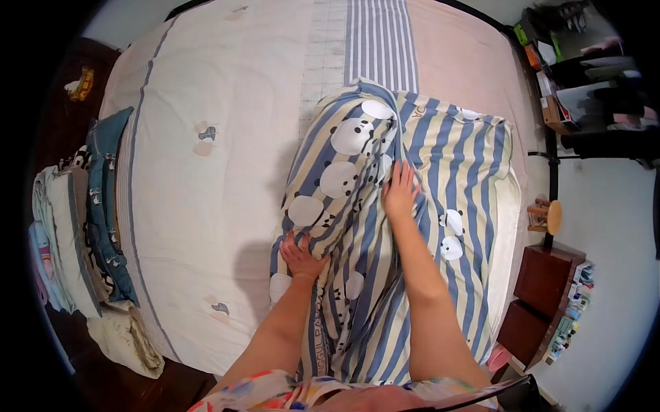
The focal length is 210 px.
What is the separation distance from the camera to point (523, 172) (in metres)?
0.659

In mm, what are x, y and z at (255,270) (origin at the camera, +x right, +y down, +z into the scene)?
(-295, 182, 605)

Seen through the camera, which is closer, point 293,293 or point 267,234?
point 293,293

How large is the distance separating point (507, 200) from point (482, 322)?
1.662ft

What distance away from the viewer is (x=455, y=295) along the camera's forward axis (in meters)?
0.646

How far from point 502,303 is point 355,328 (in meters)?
0.662

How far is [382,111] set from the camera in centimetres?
45.1

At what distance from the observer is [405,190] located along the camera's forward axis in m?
0.544

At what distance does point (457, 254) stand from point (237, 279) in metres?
0.730

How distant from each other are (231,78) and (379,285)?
0.802 meters

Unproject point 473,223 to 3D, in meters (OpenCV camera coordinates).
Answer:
(0.415, 0.036, 0.619)

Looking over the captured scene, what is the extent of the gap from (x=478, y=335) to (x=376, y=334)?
492 millimetres

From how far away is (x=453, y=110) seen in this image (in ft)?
1.926

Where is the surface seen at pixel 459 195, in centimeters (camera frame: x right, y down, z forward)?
(34.9, -5.6, 60.3)

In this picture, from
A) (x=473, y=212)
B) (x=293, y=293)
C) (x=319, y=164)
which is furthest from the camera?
(x=473, y=212)

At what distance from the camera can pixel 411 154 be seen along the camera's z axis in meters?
0.575

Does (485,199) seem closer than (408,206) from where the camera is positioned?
No

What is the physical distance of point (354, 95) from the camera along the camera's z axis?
0.444 meters

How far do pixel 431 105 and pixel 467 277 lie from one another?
588 mm

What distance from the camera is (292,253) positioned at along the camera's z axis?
0.555m

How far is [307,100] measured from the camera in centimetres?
55.1

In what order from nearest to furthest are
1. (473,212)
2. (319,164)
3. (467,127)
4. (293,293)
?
1. (319,164)
2. (293,293)
3. (467,127)
4. (473,212)
